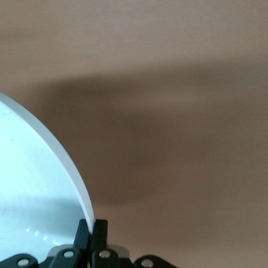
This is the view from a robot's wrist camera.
Input: I want the one farther from the camera, the surface at [197, 188] or the surface at [154, 35].
Output: The surface at [197, 188] lies farther out.
Input: Which is nearer to us in this shot, the surface at [136, 86] or the surface at [184, 246]?
Output: That's the surface at [136, 86].
Input: How much distance separates the camera from the surface at [193, 186]? Round it.
Output: Estimated at 0.38m.
Input: Next, the distance between the surface at [136, 86] and the surface at [267, 176]. Round it.
Output: Close to 0.22m.
